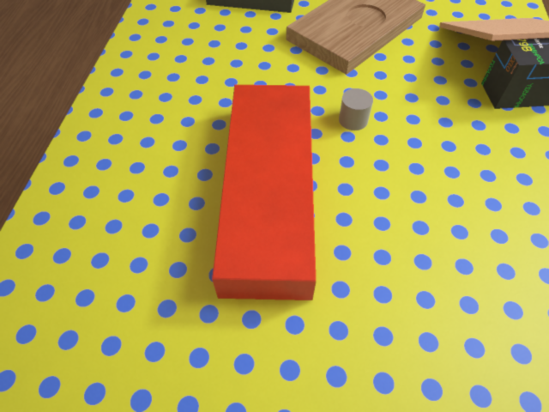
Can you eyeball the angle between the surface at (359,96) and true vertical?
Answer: 90 deg
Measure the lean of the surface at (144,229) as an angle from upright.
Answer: 90 deg
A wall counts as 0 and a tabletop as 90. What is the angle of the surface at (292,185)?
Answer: 90 deg
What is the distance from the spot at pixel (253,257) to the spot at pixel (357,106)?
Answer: 19.3 cm
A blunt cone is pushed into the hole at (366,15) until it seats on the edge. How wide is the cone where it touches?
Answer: 4.7 cm
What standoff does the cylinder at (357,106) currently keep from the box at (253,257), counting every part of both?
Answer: 3.2 cm
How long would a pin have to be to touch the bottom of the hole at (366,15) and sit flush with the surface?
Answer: 0.4 cm
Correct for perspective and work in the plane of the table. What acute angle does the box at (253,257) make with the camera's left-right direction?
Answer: 89 deg
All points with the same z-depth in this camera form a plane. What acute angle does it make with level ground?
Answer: 34 deg
